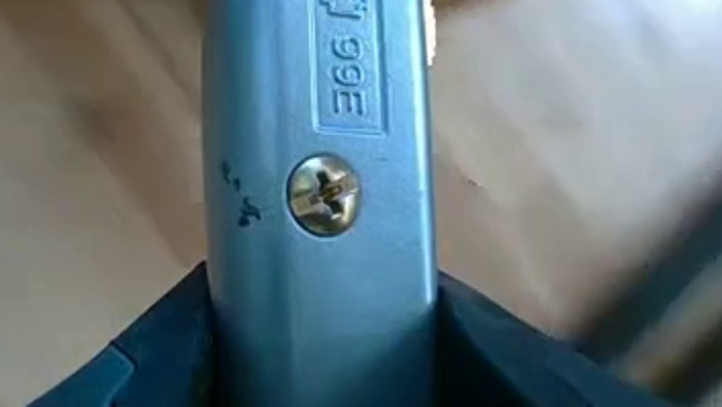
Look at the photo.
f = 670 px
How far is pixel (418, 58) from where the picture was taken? 9.0 centimetres
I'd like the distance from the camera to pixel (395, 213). 8.6 centimetres
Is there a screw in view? Yes, there is.
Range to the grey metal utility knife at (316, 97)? 8.4 centimetres
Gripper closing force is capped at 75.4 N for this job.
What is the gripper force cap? 75.4 N
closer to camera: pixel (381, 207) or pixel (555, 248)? Pixel (381, 207)
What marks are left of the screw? There are a few small dark scuffs or specks on the metal surface.
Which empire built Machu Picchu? The Inca Empire
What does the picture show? A close-up of a grey-blue metal tool body with a screw and raised lettering, held between dark gripper fingers over a blurry brown surface.
